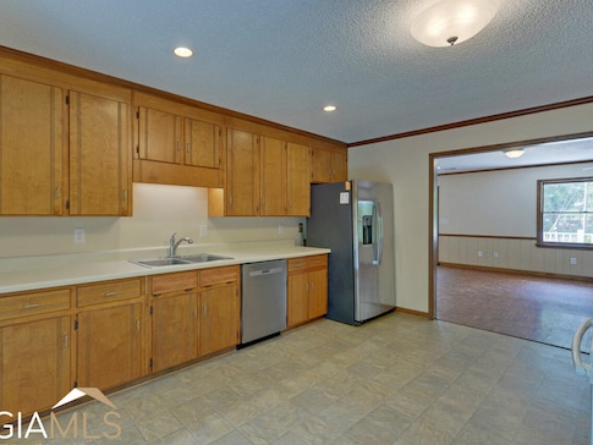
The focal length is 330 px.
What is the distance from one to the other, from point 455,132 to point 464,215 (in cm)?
502

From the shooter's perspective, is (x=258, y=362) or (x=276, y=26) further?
(x=258, y=362)

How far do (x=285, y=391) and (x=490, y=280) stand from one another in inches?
234

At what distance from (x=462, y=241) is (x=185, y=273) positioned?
7.71 metres

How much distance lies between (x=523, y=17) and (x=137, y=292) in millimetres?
3033

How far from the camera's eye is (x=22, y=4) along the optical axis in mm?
1609

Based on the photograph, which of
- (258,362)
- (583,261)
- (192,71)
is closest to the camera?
(192,71)

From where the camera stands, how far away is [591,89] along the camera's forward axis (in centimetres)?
309

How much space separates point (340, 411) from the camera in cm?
227

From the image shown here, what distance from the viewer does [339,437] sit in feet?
6.59

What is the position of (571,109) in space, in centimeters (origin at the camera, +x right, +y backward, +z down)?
(263, -340, -109)

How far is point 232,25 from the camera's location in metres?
1.90

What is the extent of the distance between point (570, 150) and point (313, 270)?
496 cm

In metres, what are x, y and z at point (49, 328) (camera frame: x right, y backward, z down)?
(-1.58, -1.97, 0.68)

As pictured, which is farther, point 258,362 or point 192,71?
point 258,362

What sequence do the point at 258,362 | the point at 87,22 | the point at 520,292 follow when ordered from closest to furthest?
the point at 87,22 → the point at 258,362 → the point at 520,292

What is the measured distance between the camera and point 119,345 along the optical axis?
2.30 metres

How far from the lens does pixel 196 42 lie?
207 centimetres

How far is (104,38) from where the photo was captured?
1968 millimetres

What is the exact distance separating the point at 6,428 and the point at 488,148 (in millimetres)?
4887

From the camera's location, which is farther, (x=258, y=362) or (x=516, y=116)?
(x=516, y=116)

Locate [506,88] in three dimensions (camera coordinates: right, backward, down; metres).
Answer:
(1.81, -3.01, -1.17)

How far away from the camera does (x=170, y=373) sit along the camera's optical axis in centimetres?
265
